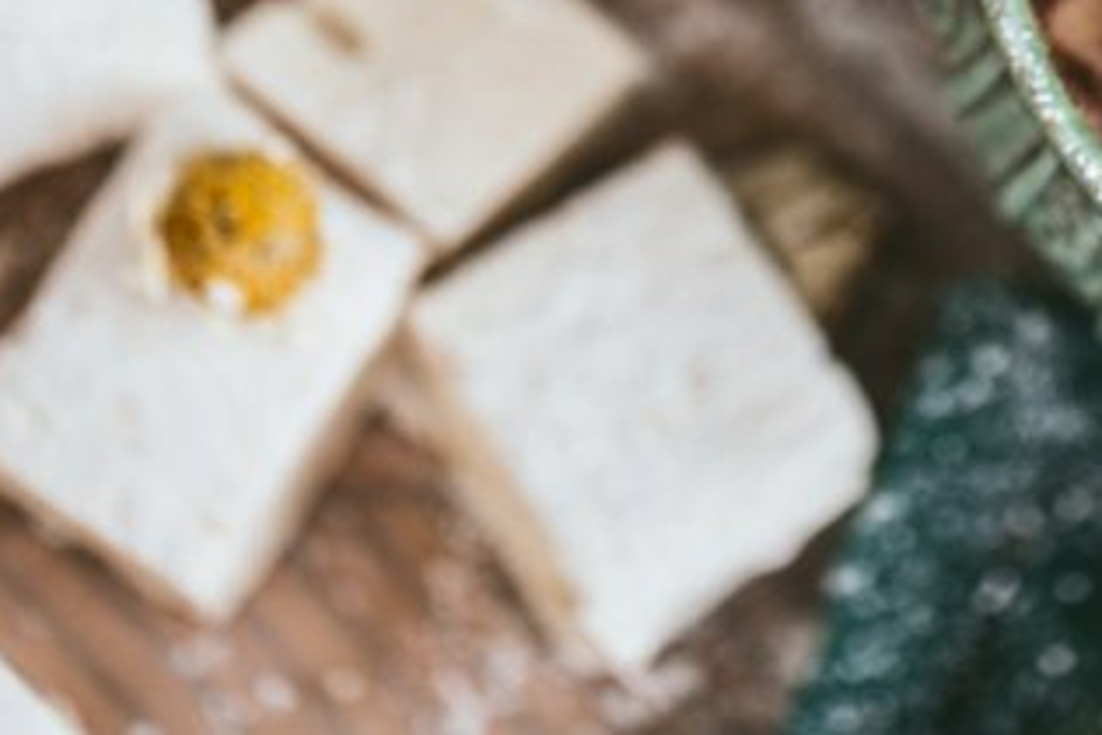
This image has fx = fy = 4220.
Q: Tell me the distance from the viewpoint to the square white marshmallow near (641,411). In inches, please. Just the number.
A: 15.9
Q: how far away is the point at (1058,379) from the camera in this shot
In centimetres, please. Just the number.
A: 41.0
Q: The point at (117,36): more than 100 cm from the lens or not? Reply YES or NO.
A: NO
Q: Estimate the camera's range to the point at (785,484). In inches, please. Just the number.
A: 15.7
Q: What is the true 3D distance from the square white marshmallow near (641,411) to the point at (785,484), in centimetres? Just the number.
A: 1.6
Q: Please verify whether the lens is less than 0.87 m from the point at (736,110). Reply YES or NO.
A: YES
